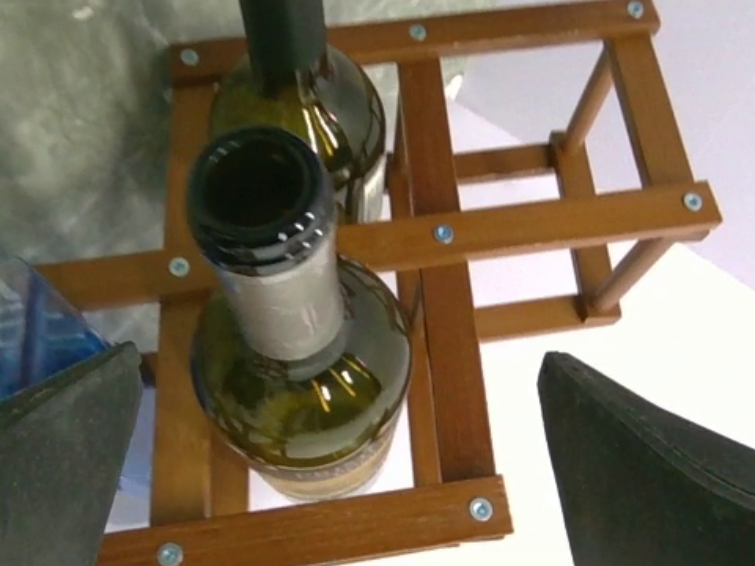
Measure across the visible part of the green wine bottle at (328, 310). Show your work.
Actual size: about 6.5 cm
Edge pixels: (199, 316), (399, 308)
Apparent size = sqrt((399 - 199)^2 + (316 - 308)^2) = 200 px
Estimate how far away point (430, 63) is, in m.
0.316
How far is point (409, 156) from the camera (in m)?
0.300
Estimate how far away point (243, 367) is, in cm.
20.2
